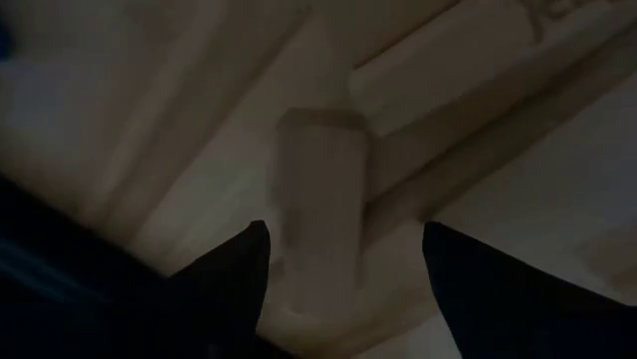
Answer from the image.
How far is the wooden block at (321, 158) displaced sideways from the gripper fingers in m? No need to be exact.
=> 0.01 metres left to line up with the wooden block at (321, 158).
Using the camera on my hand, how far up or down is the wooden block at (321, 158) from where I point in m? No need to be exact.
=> Just 0.03 metres up.
